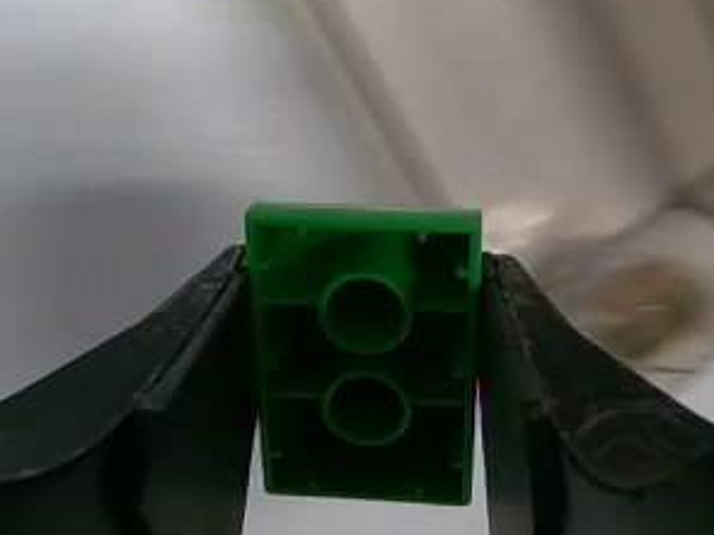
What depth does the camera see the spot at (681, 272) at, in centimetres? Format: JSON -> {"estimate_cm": 25}
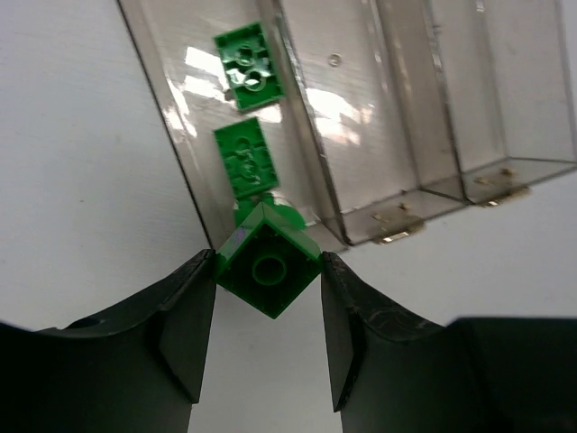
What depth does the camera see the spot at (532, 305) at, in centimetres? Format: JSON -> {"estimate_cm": 31}
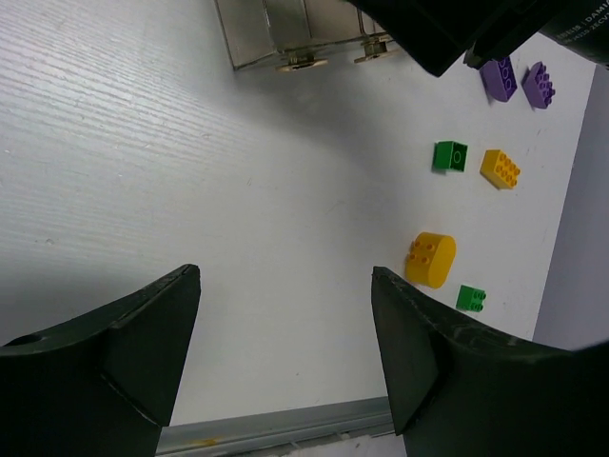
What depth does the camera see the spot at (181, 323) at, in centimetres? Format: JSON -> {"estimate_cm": 13}
